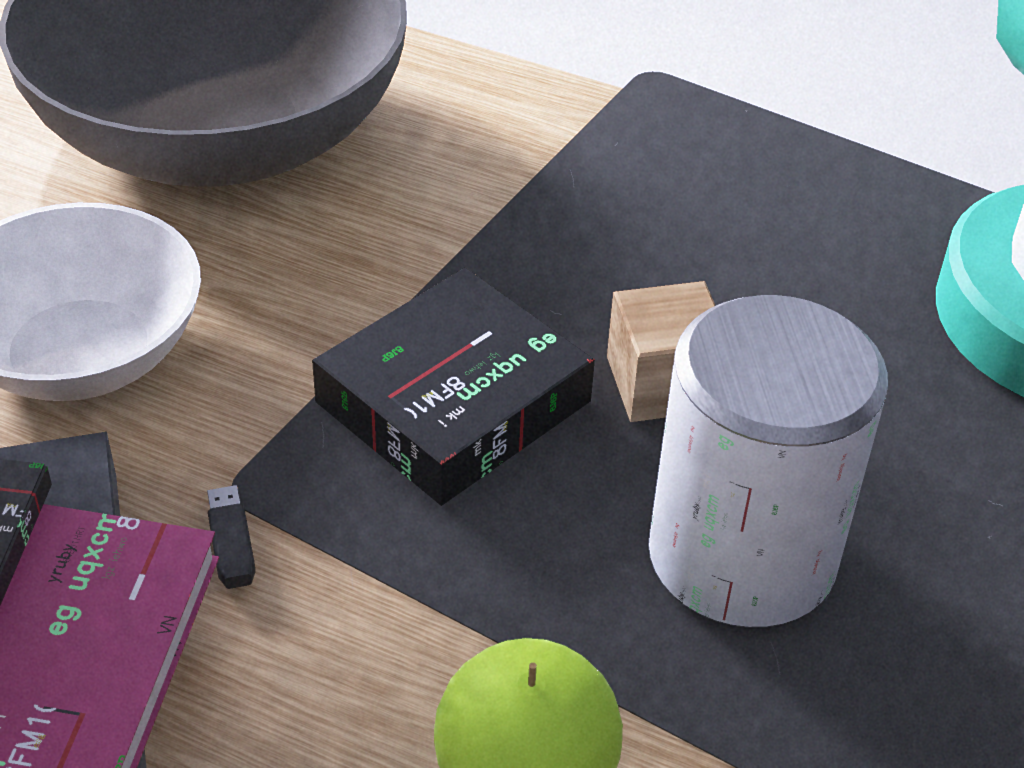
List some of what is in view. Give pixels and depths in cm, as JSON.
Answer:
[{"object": "can", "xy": [763, 458], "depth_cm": 54.9}, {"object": "bowl", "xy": [89, 298], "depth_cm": 73.3}]

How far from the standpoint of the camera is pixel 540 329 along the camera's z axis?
27.32 inches

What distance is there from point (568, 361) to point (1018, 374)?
0.196 m

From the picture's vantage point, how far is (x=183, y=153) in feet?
2.393

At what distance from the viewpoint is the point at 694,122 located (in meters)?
0.848

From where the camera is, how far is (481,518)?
0.654 metres

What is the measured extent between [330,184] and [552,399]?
0.646 ft

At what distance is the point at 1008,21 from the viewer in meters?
0.659

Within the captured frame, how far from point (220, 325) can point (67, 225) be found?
0.081 m

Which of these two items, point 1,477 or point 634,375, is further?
point 634,375

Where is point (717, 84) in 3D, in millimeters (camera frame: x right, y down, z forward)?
(280, -409, 2223)

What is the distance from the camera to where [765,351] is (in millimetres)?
568

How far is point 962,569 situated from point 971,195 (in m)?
0.243

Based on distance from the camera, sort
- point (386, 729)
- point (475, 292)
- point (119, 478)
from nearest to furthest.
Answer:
point (386, 729) → point (119, 478) → point (475, 292)

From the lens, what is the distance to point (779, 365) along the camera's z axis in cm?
56.3

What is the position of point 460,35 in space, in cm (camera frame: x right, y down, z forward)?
(-7.2, -49.0, 228.8)

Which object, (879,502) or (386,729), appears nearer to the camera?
(386,729)

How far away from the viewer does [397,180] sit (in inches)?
31.79
